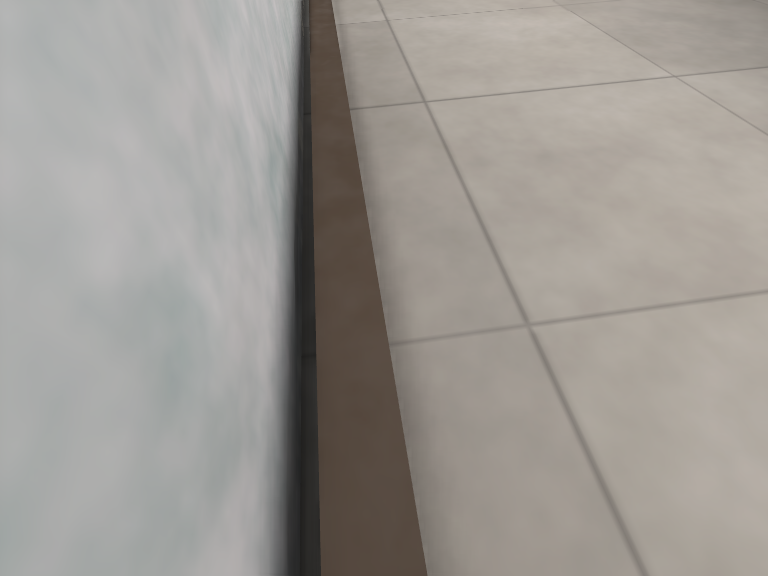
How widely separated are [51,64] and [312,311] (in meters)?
0.330

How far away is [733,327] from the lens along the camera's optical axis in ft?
1.246

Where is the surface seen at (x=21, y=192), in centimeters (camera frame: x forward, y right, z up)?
(8.1, -8.4, 2.2)

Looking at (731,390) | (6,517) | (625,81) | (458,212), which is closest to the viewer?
(6,517)

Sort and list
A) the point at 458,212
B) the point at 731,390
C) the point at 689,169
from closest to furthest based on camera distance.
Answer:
the point at 731,390 < the point at 458,212 < the point at 689,169

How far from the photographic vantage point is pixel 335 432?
0.819ft

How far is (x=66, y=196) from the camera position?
0.094 metres

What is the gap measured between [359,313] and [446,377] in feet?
0.385

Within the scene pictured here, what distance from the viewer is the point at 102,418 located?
97 mm

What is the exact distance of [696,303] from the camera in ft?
1.314

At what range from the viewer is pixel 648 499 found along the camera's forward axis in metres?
0.286

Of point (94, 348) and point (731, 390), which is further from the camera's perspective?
point (731, 390)

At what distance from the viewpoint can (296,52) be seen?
73.9 cm

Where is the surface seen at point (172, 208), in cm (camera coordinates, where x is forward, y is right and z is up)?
(14.9, -8.9, 3.4)

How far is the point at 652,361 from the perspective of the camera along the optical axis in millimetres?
359

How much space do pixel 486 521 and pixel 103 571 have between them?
0.884ft

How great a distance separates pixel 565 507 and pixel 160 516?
296 mm

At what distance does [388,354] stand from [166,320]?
18.0 cm

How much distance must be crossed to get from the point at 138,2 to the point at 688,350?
1.654 ft

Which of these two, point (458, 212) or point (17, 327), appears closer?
point (17, 327)

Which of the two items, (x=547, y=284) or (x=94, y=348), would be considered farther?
(x=547, y=284)

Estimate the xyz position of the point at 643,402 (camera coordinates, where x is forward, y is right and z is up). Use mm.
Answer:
(334, 246, -108)

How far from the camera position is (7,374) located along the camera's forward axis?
0.073 metres
